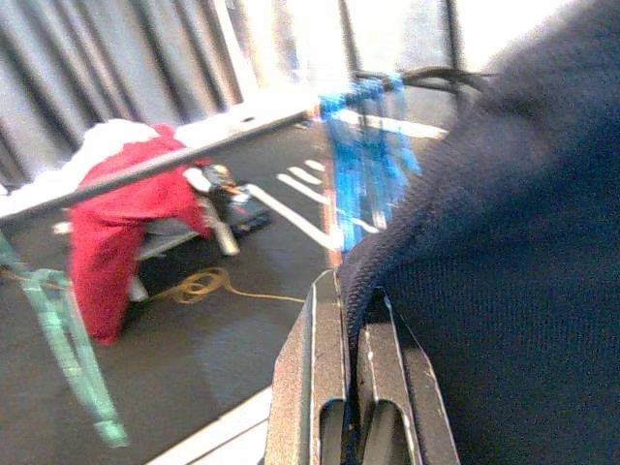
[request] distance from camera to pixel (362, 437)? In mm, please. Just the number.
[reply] 66
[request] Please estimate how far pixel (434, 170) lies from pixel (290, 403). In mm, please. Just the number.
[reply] 48
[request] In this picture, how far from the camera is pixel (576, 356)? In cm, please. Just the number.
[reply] 9.0
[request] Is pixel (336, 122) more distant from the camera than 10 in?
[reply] Yes
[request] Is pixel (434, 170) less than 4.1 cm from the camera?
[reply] No
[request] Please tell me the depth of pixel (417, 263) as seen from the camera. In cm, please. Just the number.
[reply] 8.5
